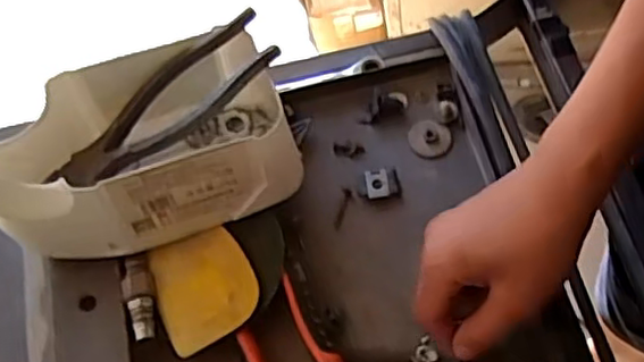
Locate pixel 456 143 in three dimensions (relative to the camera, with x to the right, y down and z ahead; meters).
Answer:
(0.097, -0.027, 0.520)

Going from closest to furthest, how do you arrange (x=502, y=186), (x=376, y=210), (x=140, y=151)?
(x=502, y=186) < (x=140, y=151) < (x=376, y=210)

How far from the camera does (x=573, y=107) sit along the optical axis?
1.216 ft

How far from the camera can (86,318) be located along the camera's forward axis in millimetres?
469

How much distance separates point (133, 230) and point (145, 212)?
17mm

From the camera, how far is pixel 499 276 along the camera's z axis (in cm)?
37.3

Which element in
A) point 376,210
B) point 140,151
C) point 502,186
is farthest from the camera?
point 376,210

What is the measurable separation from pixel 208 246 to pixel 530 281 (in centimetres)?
20.4

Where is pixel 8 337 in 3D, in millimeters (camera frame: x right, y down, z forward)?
(-198, 100, 505)

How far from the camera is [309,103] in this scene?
1.803ft

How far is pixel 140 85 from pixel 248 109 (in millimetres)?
79

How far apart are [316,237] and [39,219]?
0.169m

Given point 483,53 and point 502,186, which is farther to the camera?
point 483,53

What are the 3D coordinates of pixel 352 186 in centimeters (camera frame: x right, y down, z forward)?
(2.3, 0.4, 51.5)

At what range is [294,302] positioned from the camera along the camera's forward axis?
1.479 ft

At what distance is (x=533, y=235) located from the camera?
0.369 m

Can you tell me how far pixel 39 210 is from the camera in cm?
42.5

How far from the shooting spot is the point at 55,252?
18.34 inches

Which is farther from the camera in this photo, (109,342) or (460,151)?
(460,151)

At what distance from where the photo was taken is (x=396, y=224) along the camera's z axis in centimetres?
50.2

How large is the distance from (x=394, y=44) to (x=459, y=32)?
55 mm

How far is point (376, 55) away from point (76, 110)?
8.53 inches
